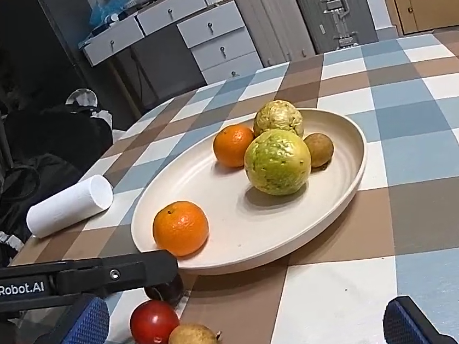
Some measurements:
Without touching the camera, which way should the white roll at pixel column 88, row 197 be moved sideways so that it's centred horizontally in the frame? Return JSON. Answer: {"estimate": "right"}
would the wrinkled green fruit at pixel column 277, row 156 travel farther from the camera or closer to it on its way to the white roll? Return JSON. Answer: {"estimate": "farther"}
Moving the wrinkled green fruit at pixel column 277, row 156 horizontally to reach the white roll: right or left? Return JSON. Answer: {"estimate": "left"}
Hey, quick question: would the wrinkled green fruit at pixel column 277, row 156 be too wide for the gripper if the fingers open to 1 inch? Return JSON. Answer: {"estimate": true}
